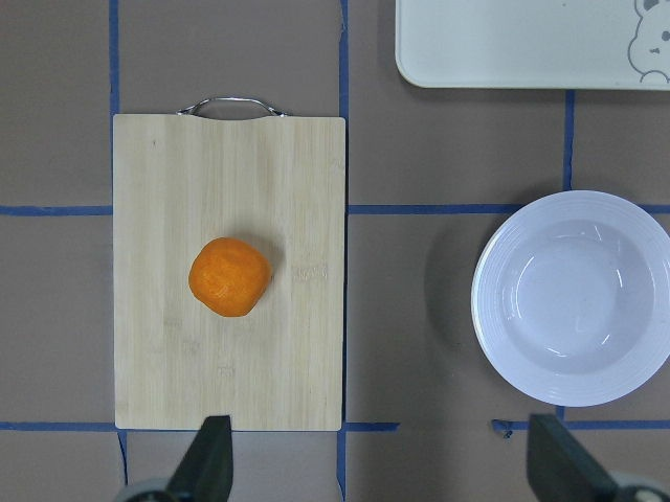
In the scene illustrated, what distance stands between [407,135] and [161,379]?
0.366 metres

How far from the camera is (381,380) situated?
1.738ft

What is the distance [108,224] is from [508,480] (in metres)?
0.519

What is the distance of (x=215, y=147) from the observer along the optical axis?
0.502m

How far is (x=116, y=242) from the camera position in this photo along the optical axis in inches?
19.95

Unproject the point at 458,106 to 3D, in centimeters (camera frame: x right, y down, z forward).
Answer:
(12.7, -15.5, 51.2)

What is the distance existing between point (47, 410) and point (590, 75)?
0.682 metres

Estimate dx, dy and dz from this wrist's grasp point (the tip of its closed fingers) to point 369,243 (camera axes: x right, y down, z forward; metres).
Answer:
(0.021, -0.068, 0.360)

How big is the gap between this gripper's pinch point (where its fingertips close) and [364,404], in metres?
0.386

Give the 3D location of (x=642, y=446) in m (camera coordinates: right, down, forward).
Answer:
(0.343, 0.218, 0.545)

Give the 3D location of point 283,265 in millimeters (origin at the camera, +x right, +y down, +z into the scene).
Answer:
(-57, 13, 511)

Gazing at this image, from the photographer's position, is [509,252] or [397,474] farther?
[397,474]

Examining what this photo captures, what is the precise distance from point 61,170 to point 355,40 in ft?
1.108

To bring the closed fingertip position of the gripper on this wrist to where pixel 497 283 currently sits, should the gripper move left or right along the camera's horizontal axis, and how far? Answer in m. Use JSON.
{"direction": "right", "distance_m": 0.152}

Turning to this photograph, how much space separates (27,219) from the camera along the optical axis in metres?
0.513

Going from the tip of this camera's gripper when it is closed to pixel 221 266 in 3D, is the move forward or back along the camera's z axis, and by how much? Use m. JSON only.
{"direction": "forward", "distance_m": 0.282}

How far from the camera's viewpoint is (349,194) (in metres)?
0.517

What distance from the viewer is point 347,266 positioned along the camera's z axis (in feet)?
1.709

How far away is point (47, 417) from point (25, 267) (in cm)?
16.5

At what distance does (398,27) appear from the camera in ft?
1.647

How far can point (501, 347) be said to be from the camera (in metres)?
0.501

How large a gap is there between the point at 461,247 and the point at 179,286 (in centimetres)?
30.2

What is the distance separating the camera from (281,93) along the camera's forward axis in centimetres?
50.9
